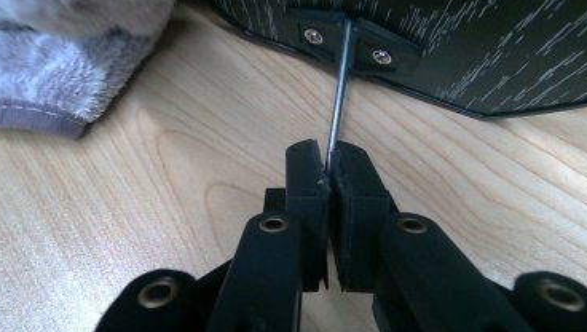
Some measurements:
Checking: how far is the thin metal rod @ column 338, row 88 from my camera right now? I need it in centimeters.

The depth is 11.4cm.

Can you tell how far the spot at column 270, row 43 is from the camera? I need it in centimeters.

It's roughly 14.2cm from the lens.

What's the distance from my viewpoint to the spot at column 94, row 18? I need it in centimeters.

The depth is 10.6cm.

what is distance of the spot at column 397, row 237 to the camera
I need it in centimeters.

I'd say 6.6cm.

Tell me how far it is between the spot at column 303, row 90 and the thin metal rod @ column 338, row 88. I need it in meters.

My estimate is 0.024m.

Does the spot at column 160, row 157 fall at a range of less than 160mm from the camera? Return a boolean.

true

